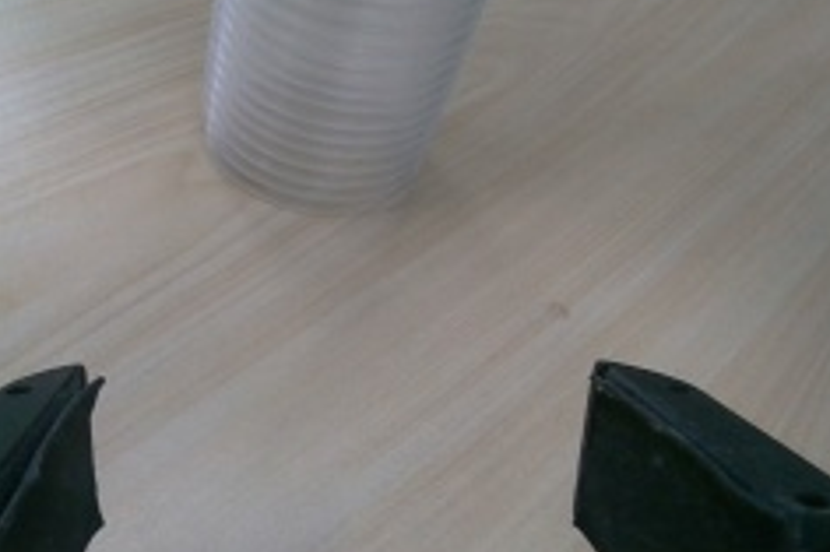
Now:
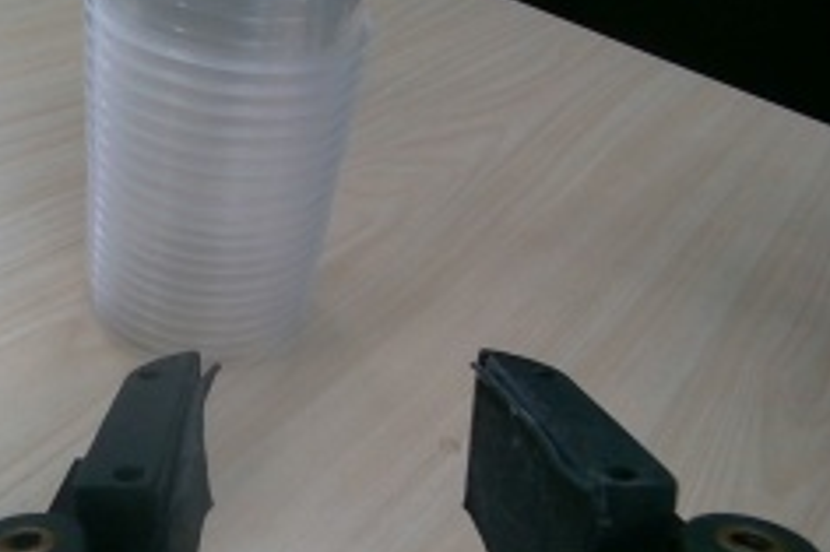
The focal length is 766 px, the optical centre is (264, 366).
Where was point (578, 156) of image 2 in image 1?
[719, 24]
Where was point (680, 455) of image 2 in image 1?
[797, 341]
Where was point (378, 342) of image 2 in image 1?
[491, 201]
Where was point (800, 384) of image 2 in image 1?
out of view
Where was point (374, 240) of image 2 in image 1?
[493, 97]
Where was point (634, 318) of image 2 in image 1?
[762, 201]
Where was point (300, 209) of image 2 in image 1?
[437, 45]
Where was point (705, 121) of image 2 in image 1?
out of view
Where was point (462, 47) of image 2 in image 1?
out of view
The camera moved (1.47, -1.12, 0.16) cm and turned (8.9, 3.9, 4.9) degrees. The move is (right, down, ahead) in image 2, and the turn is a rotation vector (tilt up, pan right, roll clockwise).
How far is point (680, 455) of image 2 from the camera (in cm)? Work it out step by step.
Same point in image 1: (797, 341)
Lens distortion: small
Without the rotation = (797, 341) rotated by (-8.9, -3.9, -4.9) degrees = (725, 417)
Parallax in x = 725 - 680 = 45 px
Pixels from centre = 725 - 264 = 461 px
Depth = (focal length * move right - pixels from centre * move ahead) / parallax = (766 * 1.47 - 461 * 0.16) / 45 = (1126.02 - 73.76) / 45 = 1052.26 / 45 = 23.4 cm
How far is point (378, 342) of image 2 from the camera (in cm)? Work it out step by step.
Same point in image 1: (491, 201)
Lens distortion: small
Without the rotation = (491, 201) rotated by (-8.9, -3.9, -4.9) degrees = (422, 308)
Parallax in x = 422 - 378 = 44 px
Pixels from centre = 422 - 264 = 158 px
Depth = (focal length * move right - pixels from centre * move ahead) / parallax = (766 * 1.47 - 158 * 0.16) / 44 = (1126.02 - 25.28) / 44 = 1100.74 / 44 = 25.0 cm
